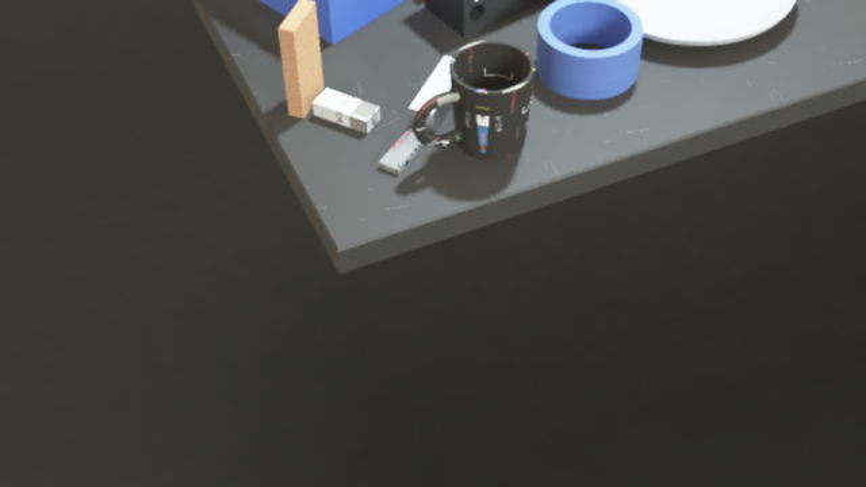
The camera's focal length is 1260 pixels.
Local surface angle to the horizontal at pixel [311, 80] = 90°
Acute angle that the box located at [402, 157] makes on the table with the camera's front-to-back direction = 31°
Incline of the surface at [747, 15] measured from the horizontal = 0°
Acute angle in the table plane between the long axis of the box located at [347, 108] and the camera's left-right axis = 29°
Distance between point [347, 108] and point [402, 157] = 3.0 in
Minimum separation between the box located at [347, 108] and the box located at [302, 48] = 0.3 in
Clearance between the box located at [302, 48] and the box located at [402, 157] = 3.7 in
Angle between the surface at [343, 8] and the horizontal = 90°
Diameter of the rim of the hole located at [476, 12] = 0.7 in
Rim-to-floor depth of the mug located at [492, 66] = 2.8 in
